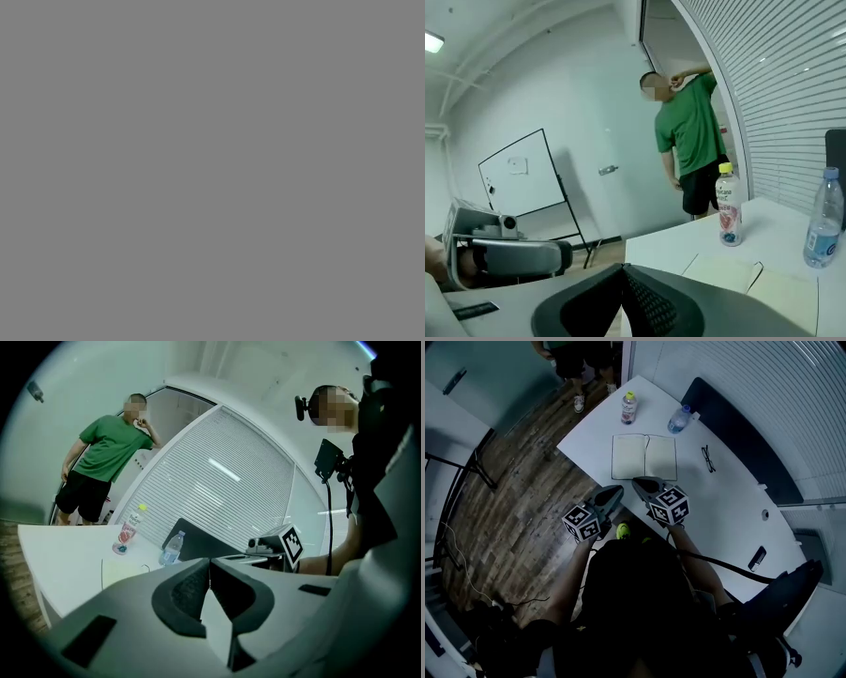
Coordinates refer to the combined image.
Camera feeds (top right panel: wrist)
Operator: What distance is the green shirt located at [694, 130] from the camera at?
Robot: 93.4 cm
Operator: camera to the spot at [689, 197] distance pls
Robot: 104.3 cm
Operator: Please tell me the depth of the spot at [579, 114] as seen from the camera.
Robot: 169.8 cm
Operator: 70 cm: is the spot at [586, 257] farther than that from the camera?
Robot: yes
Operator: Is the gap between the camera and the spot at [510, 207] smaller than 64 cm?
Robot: no
